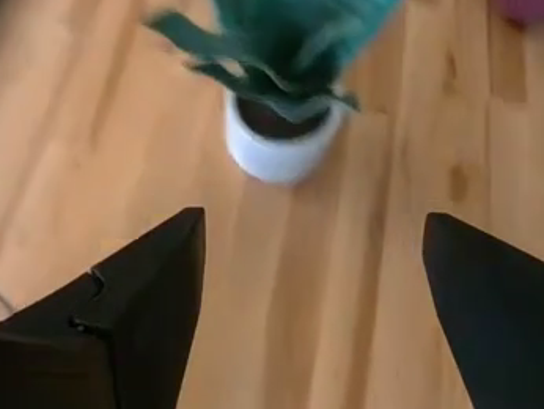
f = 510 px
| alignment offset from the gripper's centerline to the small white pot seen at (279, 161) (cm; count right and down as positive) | -1.3, 9.9 |
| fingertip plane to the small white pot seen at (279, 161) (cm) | 30.0 |
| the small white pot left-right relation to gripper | left |
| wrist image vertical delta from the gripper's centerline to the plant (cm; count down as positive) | -2.3 |
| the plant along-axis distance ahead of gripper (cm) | 25.0 |
